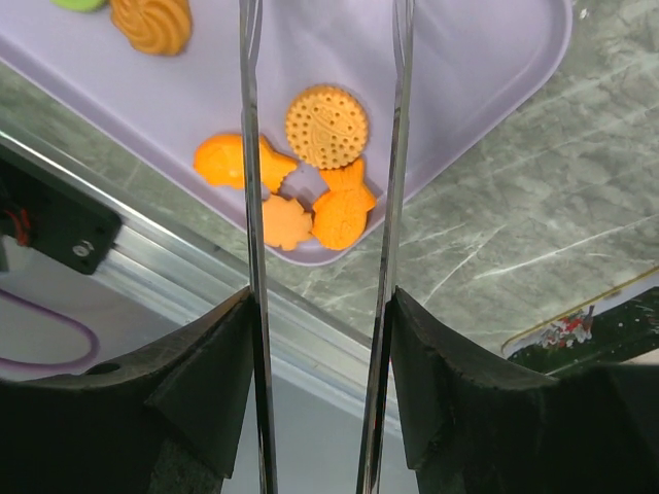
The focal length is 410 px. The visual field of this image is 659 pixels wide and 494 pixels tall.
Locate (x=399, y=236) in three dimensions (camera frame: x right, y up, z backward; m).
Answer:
(0.043, 0.006, -0.283)

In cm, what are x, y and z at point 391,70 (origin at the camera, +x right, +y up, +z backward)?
(2.9, 9.5, -21.9)

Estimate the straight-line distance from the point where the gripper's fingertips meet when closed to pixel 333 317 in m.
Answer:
0.197

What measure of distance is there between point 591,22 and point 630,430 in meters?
0.235

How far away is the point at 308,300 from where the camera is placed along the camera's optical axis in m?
0.331

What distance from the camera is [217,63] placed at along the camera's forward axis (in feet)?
0.738

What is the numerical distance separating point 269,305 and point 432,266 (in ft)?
0.451

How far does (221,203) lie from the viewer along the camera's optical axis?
27.5 cm

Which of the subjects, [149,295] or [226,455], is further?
[149,295]

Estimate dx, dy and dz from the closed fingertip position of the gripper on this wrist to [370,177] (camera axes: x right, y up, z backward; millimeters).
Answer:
(26, 61, -107)

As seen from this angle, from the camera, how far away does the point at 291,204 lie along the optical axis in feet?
0.850

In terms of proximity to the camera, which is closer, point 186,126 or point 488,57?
point 488,57

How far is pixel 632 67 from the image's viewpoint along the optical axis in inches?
8.25

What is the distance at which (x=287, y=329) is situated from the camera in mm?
353

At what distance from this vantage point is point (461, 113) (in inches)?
9.02

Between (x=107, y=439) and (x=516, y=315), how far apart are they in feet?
1.041

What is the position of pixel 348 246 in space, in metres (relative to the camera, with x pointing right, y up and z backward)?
(0.007, -0.001, -0.269)

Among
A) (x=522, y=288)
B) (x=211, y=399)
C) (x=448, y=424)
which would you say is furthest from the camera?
(x=522, y=288)

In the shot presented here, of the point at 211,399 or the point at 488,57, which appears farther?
the point at 488,57

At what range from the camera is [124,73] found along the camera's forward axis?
9.18 inches

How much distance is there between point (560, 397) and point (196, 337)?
79 millimetres

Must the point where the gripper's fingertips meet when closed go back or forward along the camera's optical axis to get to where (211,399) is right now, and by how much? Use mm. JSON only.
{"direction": "back", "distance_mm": 56}

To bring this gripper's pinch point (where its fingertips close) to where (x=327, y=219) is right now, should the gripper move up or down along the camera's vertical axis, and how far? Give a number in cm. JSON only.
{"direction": "up", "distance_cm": 3.4}

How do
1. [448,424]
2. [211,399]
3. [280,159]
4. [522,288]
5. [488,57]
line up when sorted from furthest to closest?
[522,288] → [280,159] → [488,57] → [211,399] → [448,424]

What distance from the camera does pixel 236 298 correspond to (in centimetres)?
12.8

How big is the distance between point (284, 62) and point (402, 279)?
0.173 metres

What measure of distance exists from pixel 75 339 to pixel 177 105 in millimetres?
274
